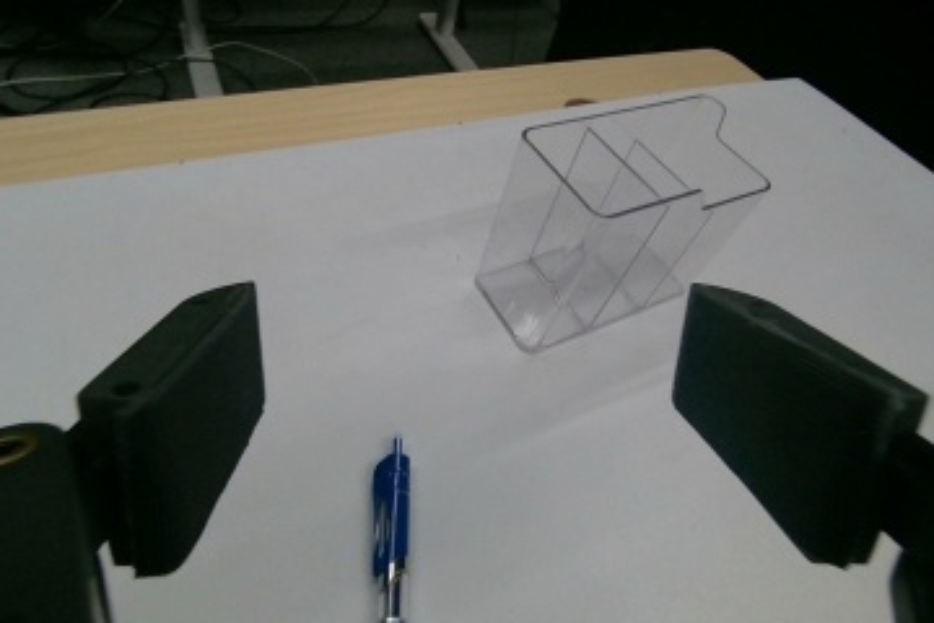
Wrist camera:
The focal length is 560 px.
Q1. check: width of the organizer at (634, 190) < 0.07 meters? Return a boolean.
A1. False

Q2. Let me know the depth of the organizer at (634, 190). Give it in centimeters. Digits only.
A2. 29.1

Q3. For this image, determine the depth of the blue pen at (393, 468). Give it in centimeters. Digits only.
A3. 24.0

